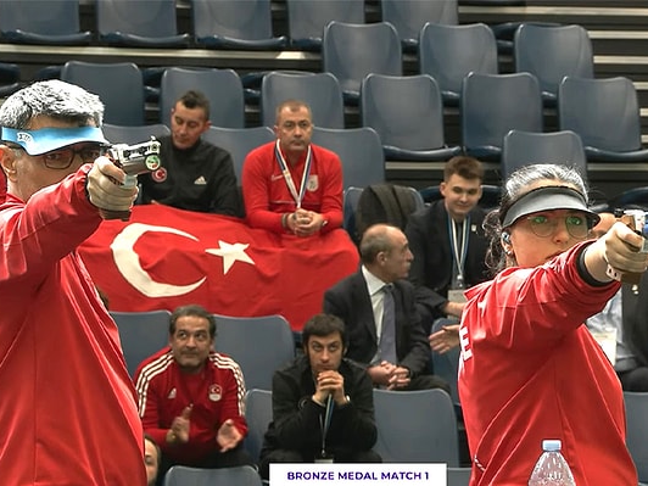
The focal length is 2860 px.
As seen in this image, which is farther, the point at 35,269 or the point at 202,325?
the point at 202,325

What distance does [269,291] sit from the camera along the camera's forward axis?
1564 centimetres

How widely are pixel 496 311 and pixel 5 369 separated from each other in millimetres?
1144

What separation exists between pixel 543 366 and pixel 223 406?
6.84m

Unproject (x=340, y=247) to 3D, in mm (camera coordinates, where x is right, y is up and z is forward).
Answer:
(92, -27, 15961)

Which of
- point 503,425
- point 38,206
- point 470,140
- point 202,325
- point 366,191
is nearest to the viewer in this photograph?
point 38,206

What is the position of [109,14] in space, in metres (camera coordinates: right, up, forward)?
(-1.51, 1.61, 20.13)

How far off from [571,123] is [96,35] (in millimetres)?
3431

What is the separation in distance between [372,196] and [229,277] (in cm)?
123

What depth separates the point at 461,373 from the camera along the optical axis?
23.1 ft

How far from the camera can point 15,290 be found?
5993mm

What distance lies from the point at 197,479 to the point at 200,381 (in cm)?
131

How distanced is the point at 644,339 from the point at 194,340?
280cm

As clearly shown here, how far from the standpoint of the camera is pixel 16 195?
6493mm

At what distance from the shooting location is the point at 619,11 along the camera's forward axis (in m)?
22.2

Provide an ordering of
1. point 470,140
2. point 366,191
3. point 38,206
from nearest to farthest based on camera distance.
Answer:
point 38,206 < point 366,191 < point 470,140

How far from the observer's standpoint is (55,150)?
6317 mm

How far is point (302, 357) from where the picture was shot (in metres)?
13.4

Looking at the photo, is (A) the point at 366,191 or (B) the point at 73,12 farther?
(B) the point at 73,12

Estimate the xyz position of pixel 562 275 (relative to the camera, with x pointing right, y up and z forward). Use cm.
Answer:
(49, -7, 588)

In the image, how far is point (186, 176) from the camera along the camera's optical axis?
1683 cm

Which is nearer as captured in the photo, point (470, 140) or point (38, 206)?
point (38, 206)

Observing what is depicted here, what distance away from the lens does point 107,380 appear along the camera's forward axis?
20.6 ft
